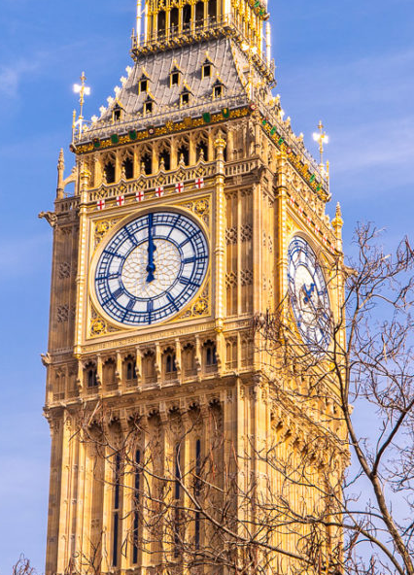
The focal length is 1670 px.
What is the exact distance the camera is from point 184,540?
77.1 ft

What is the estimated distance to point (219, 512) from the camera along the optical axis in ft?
75.2

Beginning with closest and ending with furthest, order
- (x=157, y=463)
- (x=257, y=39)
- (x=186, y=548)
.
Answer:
(x=186, y=548), (x=157, y=463), (x=257, y=39)

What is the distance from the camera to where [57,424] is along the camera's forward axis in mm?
62659

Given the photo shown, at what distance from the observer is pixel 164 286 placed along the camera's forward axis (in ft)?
206

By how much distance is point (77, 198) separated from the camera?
66796 millimetres

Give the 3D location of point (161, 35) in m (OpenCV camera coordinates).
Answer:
(-2.00, -11.15, 73.48)

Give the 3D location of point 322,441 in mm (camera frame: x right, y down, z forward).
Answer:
(2481, 3318, 36073)

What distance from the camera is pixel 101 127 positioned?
68.9m

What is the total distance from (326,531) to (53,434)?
38.7m

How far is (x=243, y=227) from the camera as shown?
2478 inches

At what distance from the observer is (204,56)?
70850 mm

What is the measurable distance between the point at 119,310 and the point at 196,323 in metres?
3.45

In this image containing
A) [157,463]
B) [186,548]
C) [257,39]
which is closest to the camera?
[186,548]

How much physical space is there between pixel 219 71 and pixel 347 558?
160 ft

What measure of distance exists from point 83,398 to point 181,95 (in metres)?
14.0

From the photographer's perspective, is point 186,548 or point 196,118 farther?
point 196,118

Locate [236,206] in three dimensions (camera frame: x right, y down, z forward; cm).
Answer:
(113, -309, 6353)

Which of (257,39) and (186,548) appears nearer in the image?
(186,548)

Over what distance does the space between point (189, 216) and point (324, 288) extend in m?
6.86

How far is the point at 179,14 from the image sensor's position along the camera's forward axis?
243 feet

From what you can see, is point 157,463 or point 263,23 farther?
point 263,23

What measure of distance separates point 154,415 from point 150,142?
1216cm
